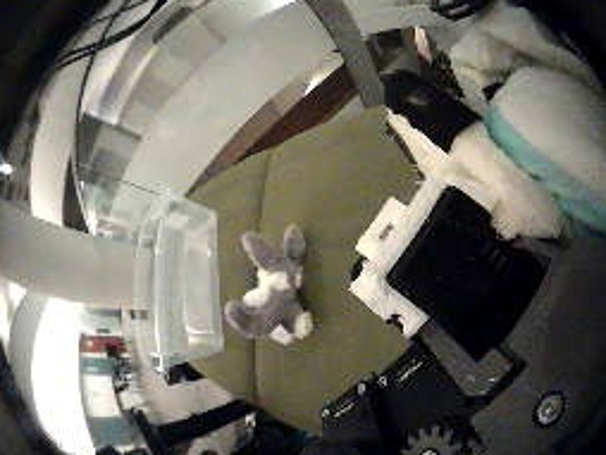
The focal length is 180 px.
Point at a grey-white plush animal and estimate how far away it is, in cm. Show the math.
Location: (270, 310)
Endpoints: (261, 239), (270, 337)
Apparent size = √((270 − 261)² + (337 − 239)²) = 98 px
Actual size ≈ 15.6 cm
Depth = focal length × actual size / apparent size = 180 × 15.6 / 98 = 28.7 cm
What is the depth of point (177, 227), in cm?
37.2
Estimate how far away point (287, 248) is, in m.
0.321
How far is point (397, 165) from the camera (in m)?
0.297
